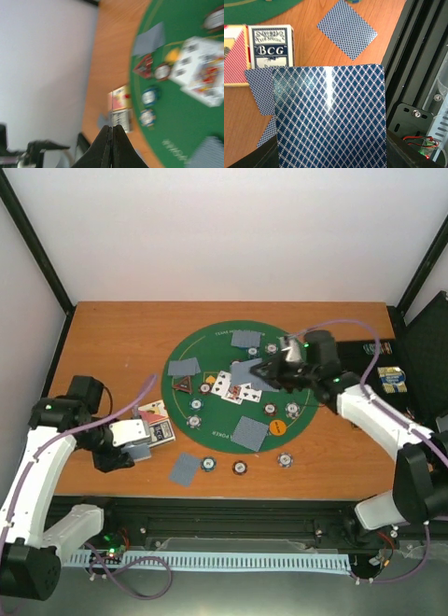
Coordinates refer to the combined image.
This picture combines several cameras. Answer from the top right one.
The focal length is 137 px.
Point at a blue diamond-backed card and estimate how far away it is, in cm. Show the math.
Position in the image: (328, 119)
Endpoints: (275, 119), (385, 115)
Size in the image = √((385 - 275)² + (119 - 115)²) = 110 px
True size ≈ 5.6 cm
Depth = focal length · true size / size in the image = 137 · 5.6 / 110 = 7.0 cm
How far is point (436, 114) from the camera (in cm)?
24.7
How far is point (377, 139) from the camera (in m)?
0.071
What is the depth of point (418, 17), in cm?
24.1
